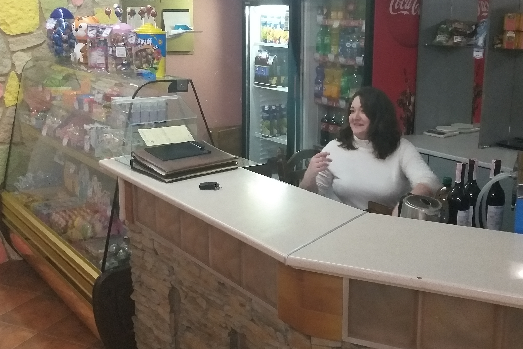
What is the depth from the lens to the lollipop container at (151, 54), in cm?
278.0
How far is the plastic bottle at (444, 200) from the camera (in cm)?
217.3
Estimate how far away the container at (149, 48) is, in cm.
278.0
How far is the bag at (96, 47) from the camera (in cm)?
320.0
